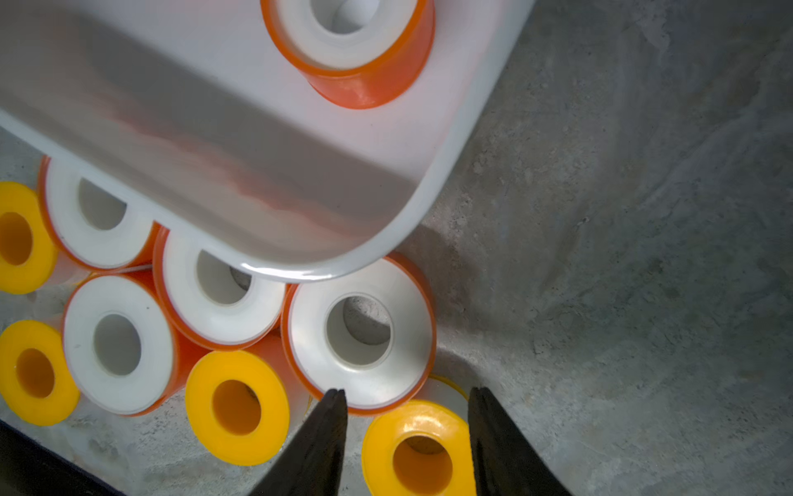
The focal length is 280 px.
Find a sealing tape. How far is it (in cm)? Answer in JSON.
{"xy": [362, 64], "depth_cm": 10.9}
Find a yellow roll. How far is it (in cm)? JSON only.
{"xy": [400, 445], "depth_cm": 13.6}
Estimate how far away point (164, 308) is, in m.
0.135
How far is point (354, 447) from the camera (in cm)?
15.6
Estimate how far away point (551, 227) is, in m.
0.131
